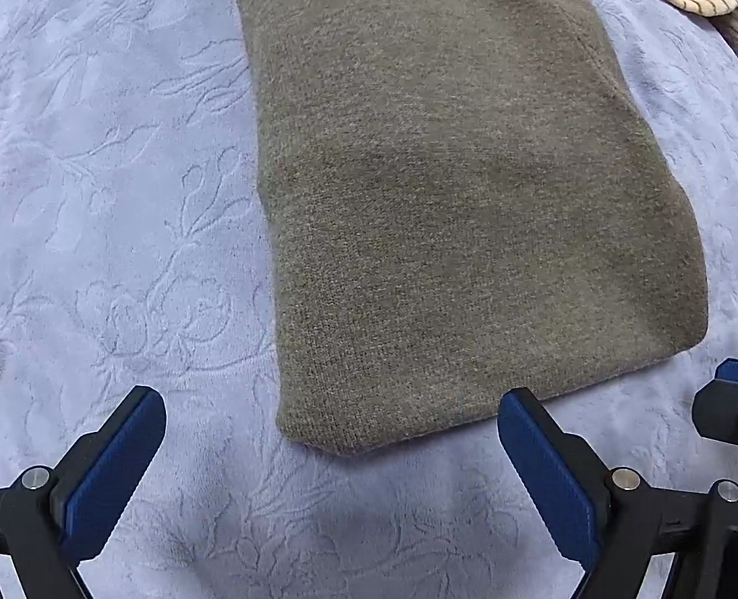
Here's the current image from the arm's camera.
the folded olive-brown knitted sweater seen at [455, 175] z distance from camera (centimetres) = 15.1
the spot at pixel [204, 11] depth (centimetres) = 18.0
the spot at pixel [142, 586] depth from viewpoint (centimetres) = 14.2
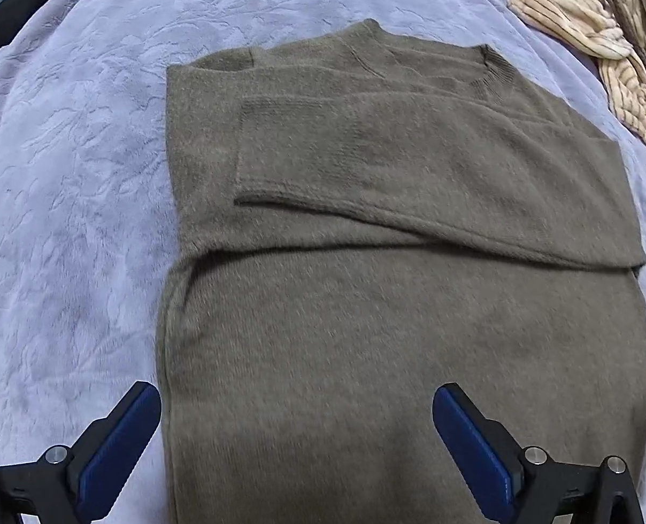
the lavender blanket seen at [42, 182] z distance from camera (centimetres) = 20.1
the spot at pixel [175, 440] depth (centimetres) = 14.1
the spot at pixel [409, 278] depth from viewpoint (centimetres) = 19.3
